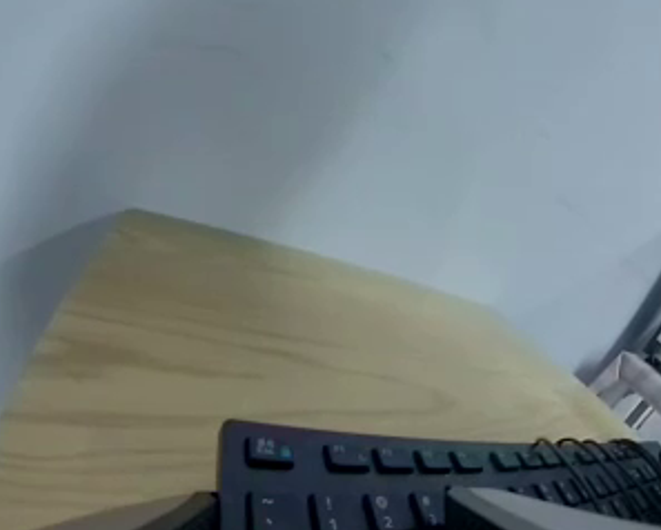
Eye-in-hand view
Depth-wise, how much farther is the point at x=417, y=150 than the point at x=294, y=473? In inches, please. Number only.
13.2
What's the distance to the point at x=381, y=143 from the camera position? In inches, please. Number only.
16.1
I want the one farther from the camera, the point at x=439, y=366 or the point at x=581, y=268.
point at x=581, y=268
